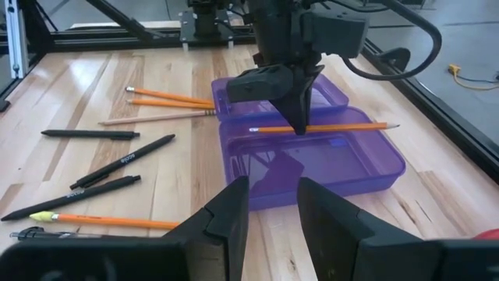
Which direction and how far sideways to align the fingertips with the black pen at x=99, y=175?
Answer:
It comes to 8.1 inches left.
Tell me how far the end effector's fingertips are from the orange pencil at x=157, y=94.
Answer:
About 15.9 inches from the orange pencil at x=157, y=94.
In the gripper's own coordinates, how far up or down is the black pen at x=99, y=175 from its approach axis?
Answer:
Shift 3.8 inches down.
